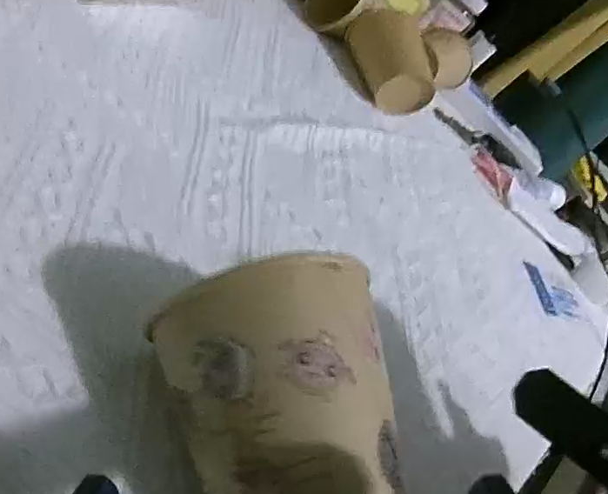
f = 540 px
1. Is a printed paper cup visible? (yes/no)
yes
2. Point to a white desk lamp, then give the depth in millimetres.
white desk lamp not found
